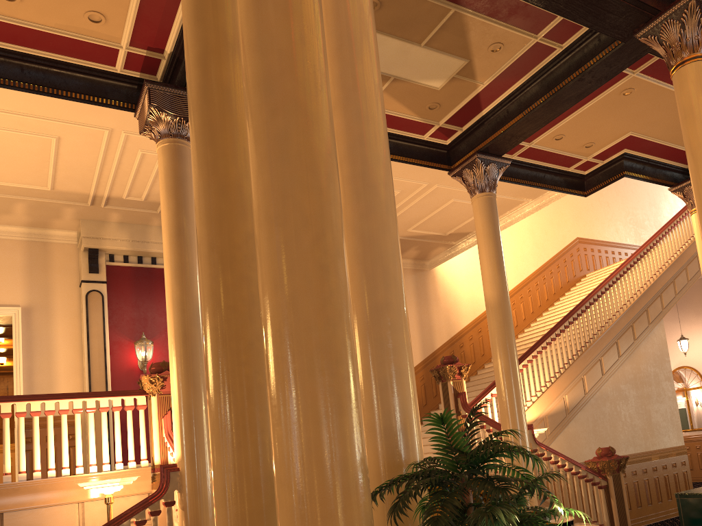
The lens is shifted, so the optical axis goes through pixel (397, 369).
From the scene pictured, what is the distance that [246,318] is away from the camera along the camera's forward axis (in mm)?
2871

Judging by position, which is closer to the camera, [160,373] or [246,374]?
[246,374]

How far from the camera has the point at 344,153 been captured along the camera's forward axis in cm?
346

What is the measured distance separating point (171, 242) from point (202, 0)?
10.6 ft

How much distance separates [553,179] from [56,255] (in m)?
8.43

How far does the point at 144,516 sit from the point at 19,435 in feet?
6.04

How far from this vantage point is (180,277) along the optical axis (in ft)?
19.5

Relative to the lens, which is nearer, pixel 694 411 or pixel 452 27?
pixel 452 27

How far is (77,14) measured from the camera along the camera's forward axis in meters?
5.41

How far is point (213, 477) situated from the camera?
2830mm

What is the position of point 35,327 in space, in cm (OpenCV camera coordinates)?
(-593, -69, 972)

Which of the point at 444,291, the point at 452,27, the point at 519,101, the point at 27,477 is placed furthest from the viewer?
the point at 444,291

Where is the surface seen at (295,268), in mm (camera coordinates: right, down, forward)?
(-375, -366, 2160)

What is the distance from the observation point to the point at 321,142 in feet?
7.49

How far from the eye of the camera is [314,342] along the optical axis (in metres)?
2.12

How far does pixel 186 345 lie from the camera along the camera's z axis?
230 inches

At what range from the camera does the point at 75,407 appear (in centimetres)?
644

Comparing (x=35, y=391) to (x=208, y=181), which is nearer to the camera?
(x=208, y=181)

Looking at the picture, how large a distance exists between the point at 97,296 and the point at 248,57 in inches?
348

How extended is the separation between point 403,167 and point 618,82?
129 inches

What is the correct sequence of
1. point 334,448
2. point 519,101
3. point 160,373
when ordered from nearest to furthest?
point 334,448, point 160,373, point 519,101

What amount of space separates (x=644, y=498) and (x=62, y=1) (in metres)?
11.3

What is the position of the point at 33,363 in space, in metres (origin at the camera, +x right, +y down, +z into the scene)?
(-5.88, -0.09, 9.63)
